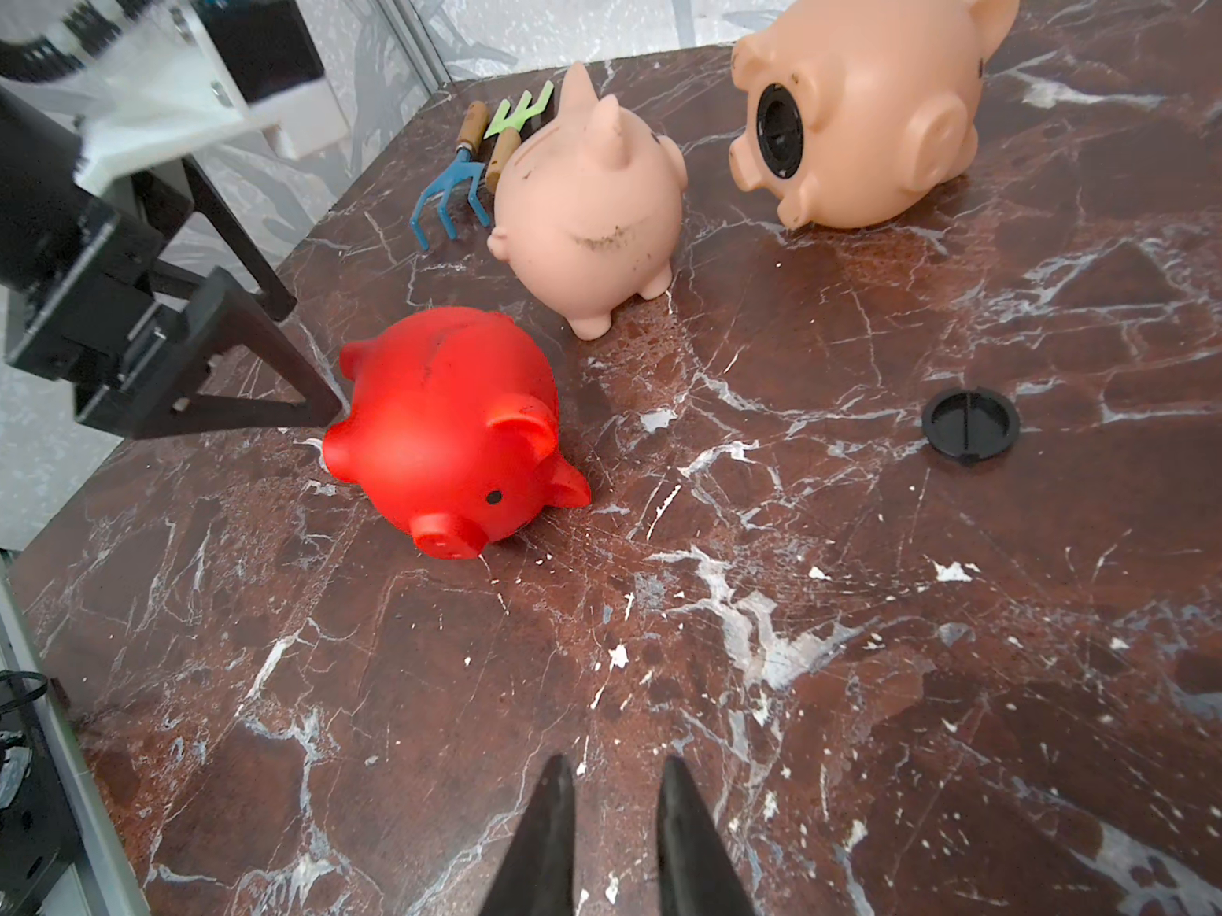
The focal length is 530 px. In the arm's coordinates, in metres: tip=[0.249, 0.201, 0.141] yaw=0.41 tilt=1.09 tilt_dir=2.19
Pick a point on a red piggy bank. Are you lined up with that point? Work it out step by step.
Red piggy bank: pixel (446, 441)
Where the gripper would land if lowered vertically: (743, 821)
Error right in the image ≈ -0.095 m
Error up in the image ≈ 0.127 m
Image right, in the arm's axes = (cos(yaw), sin(yaw)) = (cos(0.41), sin(0.41)) = (0.917, 0.399)
Image up, in the arm's axes = (-sin(yaw), cos(yaw)) = (-0.399, 0.917)
Move = error right · image right + error up · image up = -0.095 · (0.917, 0.399) + 0.127 · (-0.399, 0.917) = (-0.138, 0.079) m
New position = tip + move = (0.249, 0.201) + (-0.138, 0.079) = (0.111, 0.280) m
Length of the move = √((-0.138)² + 0.079²) = 0.159 m
Lined up (within 0.02 m)? 0.159 ≥ 0.02, so no
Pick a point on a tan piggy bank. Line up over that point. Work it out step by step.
Tan piggy bank: pixel (860, 76)
Where the gripper would land if lowered vertically: (743, 821)
Error right in the image ≈ 0.105 m
Error up in the image ≈ 0.266 m
Image right, in the arm's axes = (cos(yaw), sin(yaw)) = (cos(0.41), sin(0.41)) = (0.917, 0.399)
Image up, in the arm's axes = (-sin(yaw), cos(yaw)) = (-0.399, 0.917)
Move = error right · image right + error up · image up = 0.105 · (0.917, 0.399) + 0.266 · (-0.399, 0.917) = (-0.010, 0.286) m
New position = tip + move = (0.249, 0.201) + (-0.010, 0.286) = (0.239, 0.487) m
Length of the move = √((-0.010)² + 0.286²) = 0.286 m
Lined up to begin with (within 0.02 m)? 0.286 ≥ 0.02, so no
